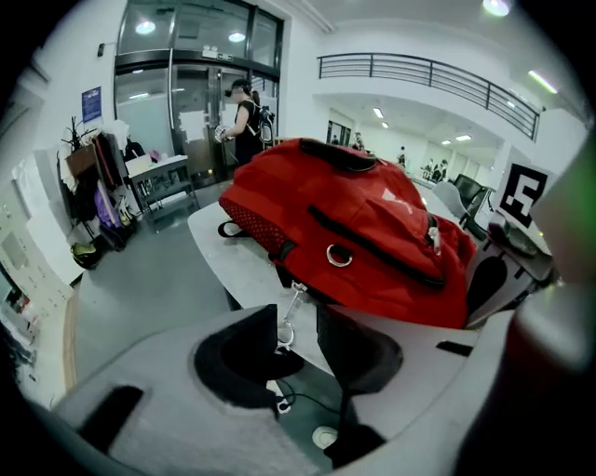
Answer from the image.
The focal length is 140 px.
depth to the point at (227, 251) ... 191 millimetres
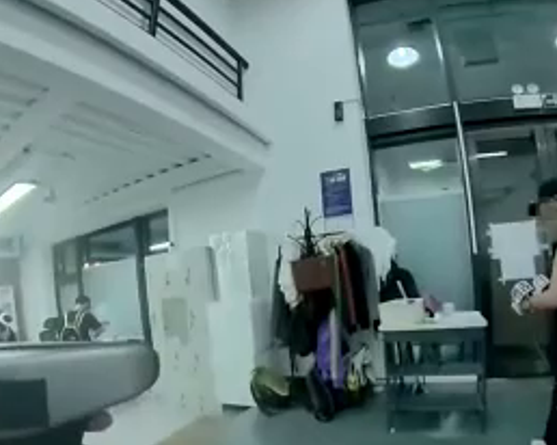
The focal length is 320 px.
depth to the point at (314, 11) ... 3529 millimetres
